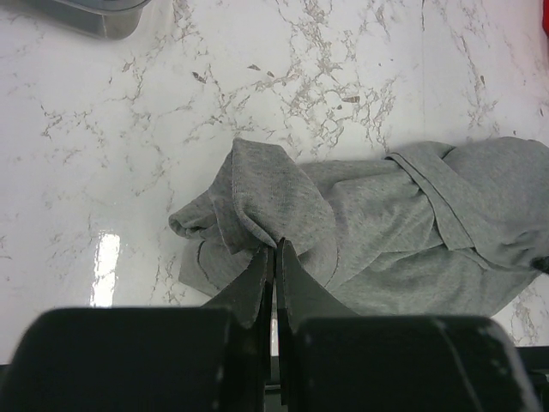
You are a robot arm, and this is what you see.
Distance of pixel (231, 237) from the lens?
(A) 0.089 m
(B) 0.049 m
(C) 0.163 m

C

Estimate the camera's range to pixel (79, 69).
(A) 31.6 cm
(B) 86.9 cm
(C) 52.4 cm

A

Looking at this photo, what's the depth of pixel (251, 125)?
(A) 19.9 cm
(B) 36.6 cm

B

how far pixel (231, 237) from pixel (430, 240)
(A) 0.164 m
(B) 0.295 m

B

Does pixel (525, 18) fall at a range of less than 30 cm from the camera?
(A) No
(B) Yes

A

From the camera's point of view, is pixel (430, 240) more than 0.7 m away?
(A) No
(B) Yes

A

